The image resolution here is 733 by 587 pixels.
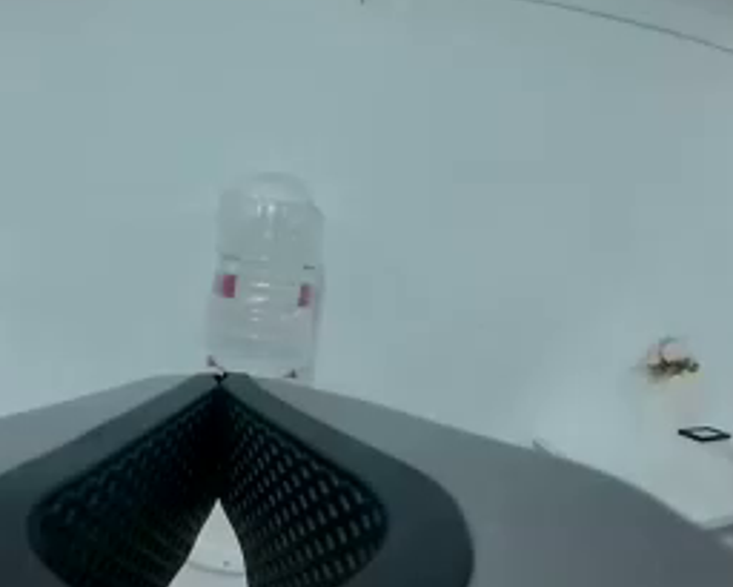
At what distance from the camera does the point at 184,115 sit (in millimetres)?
1165

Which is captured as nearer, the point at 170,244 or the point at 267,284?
the point at 267,284

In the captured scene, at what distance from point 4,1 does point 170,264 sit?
130.5 centimetres

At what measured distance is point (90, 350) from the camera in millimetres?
1164

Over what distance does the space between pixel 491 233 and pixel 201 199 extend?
2.845ft

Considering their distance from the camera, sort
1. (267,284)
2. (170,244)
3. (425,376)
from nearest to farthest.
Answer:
1. (267,284)
2. (170,244)
3. (425,376)

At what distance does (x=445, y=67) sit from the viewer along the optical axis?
4.220ft

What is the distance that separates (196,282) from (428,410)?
765 mm

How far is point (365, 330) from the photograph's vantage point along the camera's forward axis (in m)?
1.29

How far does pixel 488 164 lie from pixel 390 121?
0.33 meters

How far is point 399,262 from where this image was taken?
1292 millimetres

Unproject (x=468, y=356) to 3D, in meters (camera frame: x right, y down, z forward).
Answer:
(0.294, 0.185, 1.338)

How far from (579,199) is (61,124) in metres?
1.71

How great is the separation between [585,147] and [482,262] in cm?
52.2

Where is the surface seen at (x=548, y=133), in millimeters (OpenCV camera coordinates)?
(601, -473, 1348)

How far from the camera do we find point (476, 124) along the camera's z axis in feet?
4.29

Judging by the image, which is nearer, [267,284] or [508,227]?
[267,284]

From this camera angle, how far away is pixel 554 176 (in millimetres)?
1356

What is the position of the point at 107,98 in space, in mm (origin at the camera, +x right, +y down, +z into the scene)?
(-819, -606, 1118)

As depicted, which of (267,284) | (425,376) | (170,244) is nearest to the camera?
(267,284)

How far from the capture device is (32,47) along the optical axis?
105.4 centimetres

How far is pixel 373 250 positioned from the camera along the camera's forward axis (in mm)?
1279
